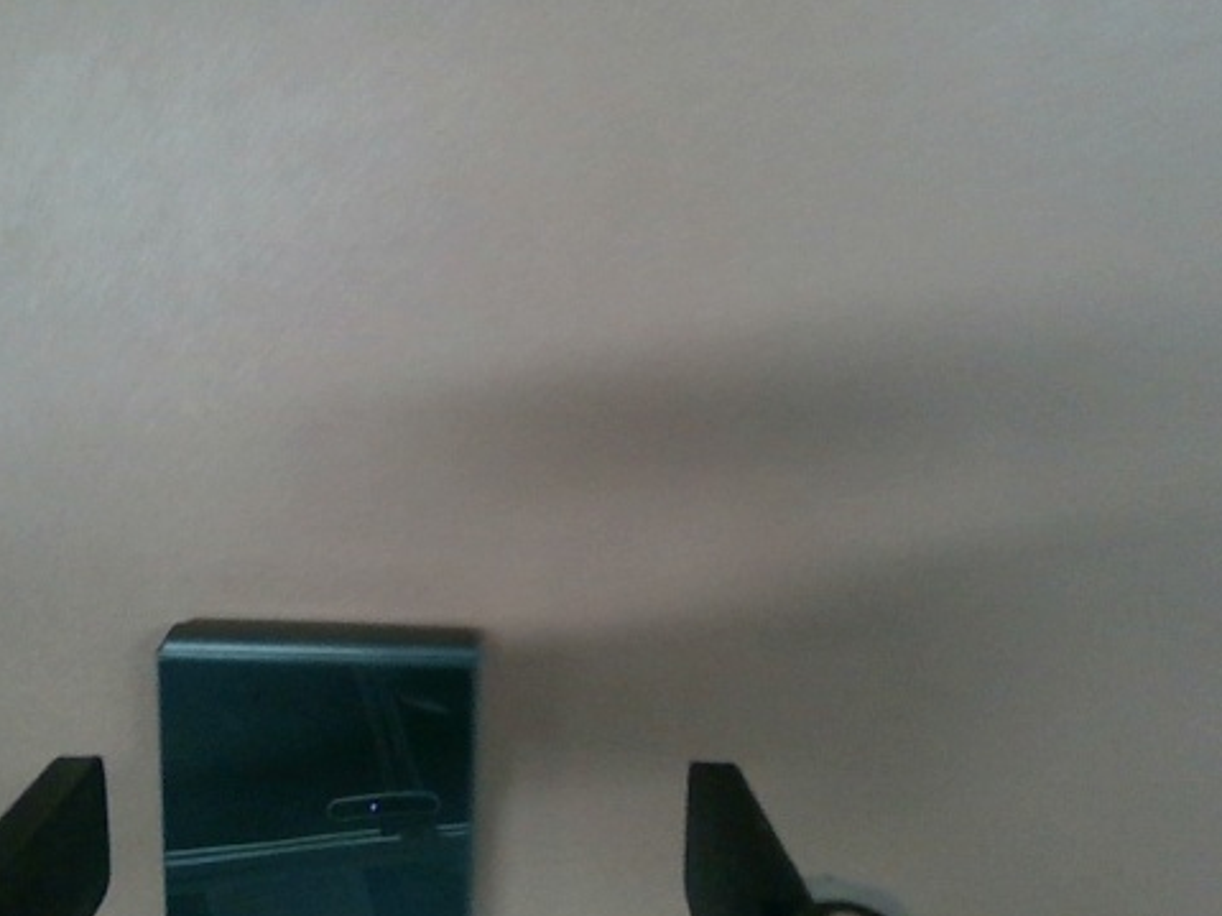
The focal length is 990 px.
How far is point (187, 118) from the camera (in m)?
0.22
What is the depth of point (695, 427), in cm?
22.8
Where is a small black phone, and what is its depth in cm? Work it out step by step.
Location: (317, 807)
Opposite edges: (162, 797), (473, 807)
Size in pixels = √((473 - 162)² + (807 - 797)²) = 311 px
Real size ≈ 7.1 cm
Depth = focal length × real size / size in pixels = 990 × 7.1 / 311 = 22.6 cm
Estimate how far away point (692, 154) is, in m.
0.22
